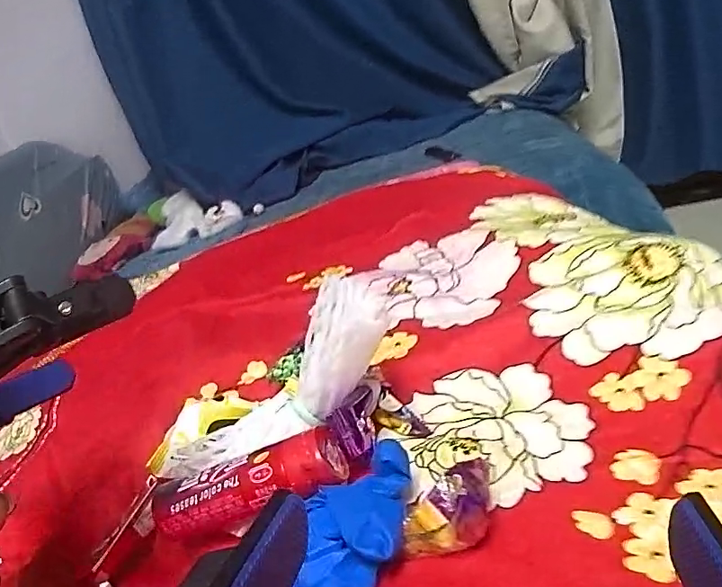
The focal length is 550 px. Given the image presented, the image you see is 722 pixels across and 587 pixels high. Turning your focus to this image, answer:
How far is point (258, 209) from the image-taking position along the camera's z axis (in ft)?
4.39

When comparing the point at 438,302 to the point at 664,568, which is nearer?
the point at 664,568

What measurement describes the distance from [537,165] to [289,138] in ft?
2.71

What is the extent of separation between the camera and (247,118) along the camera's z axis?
1566 mm

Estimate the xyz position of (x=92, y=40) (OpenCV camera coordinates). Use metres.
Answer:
(-0.939, -0.847, 1.550)

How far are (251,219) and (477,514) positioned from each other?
3.914 ft

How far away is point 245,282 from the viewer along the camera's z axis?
21.84 inches

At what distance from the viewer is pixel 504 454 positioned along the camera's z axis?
0.814ft

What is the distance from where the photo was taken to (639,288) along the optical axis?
30.6cm

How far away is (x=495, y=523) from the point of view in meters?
0.21

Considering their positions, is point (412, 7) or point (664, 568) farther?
point (412, 7)

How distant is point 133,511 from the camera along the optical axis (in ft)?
0.87

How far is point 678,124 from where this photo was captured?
61.18 inches

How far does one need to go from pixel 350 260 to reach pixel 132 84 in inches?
54.25

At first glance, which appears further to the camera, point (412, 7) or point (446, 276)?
point (412, 7)

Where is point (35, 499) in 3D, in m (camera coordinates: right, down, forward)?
(-0.263, 0.144, 0.354)

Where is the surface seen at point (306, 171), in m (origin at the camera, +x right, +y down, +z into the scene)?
(-0.156, -0.330, 1.472)

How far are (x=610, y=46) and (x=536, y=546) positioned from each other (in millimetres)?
1682

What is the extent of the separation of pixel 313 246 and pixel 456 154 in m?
0.71

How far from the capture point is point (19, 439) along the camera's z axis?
472 mm

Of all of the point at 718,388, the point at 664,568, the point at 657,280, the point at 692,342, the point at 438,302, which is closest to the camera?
the point at 664,568

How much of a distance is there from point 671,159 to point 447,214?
4.909 ft

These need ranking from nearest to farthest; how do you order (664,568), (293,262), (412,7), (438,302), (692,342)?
(664,568) → (692,342) → (438,302) → (293,262) → (412,7)
